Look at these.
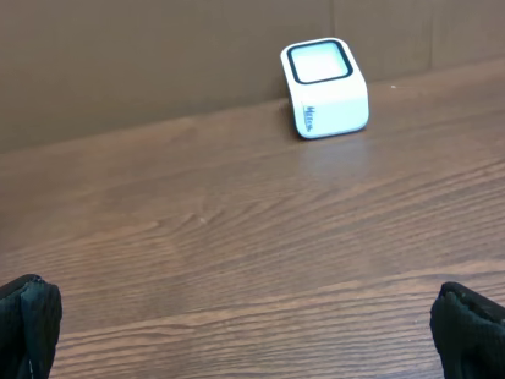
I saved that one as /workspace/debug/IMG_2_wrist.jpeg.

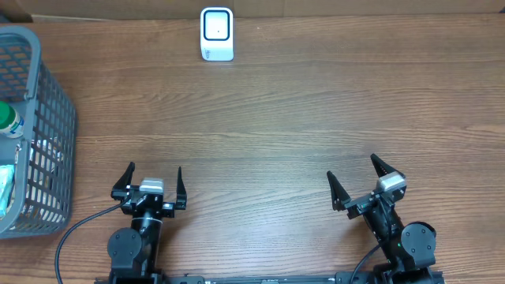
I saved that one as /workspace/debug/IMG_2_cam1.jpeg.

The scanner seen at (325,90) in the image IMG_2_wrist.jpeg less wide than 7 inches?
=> yes
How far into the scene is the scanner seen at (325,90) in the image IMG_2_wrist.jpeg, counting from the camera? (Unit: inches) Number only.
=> 18.6
